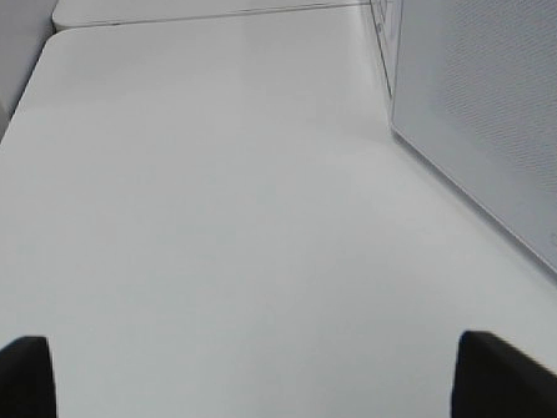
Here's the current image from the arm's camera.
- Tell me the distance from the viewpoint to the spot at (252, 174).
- About 51.1 centimeters.
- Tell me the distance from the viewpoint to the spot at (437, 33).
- About 43.2 centimeters.
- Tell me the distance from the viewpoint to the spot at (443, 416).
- About 36.0 centimeters.
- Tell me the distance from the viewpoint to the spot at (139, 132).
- About 56.1 centimeters.
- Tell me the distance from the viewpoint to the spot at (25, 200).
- About 51.2 centimeters.
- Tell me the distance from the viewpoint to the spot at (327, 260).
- About 44.3 centimeters.
